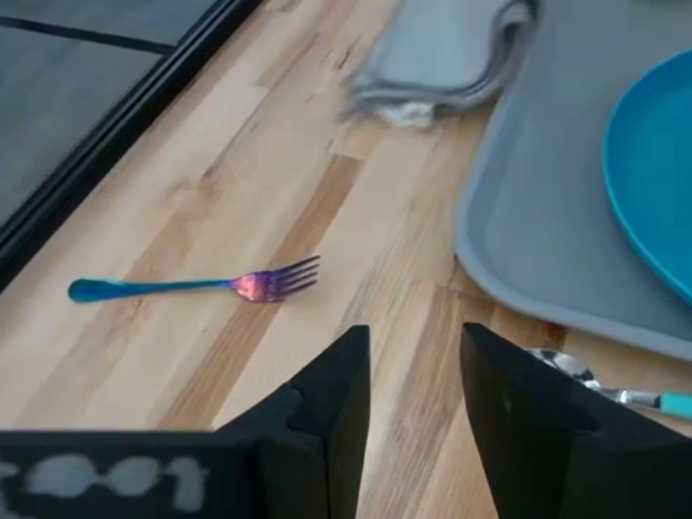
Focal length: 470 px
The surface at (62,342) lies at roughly 13.7 in from the camera.
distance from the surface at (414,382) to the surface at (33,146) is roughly 91.5 in
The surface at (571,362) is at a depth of 9.9 in.
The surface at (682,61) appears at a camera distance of 12.7 in.
